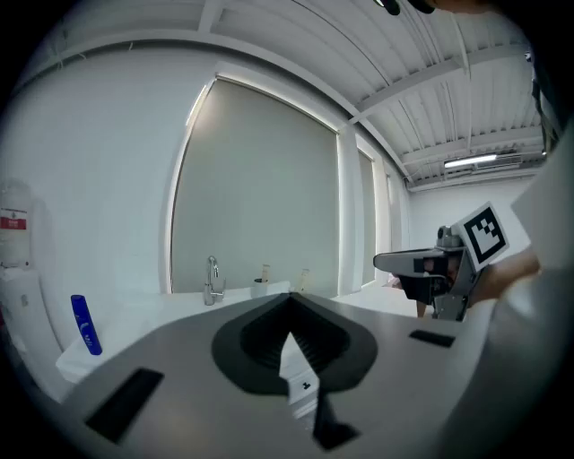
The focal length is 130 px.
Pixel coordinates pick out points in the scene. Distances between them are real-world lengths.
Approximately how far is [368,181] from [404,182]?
2.171 meters

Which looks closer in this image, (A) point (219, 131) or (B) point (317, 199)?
(A) point (219, 131)

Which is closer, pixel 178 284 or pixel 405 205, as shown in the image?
pixel 178 284

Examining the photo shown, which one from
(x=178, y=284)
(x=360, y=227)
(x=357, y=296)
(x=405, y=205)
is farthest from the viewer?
(x=405, y=205)

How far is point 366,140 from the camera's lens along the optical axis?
1598 millimetres

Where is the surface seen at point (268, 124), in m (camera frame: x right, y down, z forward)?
(-0.159, -0.889, 0.971)

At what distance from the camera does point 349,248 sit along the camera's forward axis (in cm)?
133.9

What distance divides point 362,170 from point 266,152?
1525 millimetres

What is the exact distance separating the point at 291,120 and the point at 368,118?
1238 millimetres

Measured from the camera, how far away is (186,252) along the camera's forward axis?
65.8 centimetres

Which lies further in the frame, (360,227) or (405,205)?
(405,205)

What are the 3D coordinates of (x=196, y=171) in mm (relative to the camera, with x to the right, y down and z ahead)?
(-548, -348, 695)

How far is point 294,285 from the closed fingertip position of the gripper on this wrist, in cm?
103.9

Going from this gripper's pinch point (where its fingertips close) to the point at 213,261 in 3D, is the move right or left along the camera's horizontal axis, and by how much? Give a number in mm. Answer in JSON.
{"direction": "left", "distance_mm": 312}

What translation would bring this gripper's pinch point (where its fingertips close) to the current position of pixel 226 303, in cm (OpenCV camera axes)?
(-31.1, 31.8, 48.1)

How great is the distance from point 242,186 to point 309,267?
2.812 ft

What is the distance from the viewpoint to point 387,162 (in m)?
2.007

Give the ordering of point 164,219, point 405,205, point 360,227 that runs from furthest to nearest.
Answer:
1. point 405,205
2. point 360,227
3. point 164,219

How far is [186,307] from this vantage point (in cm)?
47.7

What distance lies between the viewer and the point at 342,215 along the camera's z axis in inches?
55.89

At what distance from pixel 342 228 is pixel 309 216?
474 millimetres

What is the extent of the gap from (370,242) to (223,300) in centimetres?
194.1

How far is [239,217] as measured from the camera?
2.754 ft

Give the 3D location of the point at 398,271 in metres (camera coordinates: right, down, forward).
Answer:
(0.167, 0.063, 0.165)

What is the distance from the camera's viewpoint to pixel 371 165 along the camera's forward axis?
1.973 meters

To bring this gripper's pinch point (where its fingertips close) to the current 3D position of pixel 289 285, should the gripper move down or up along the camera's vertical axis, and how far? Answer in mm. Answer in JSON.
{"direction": "down", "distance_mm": 326}

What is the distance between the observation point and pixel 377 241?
1904 mm
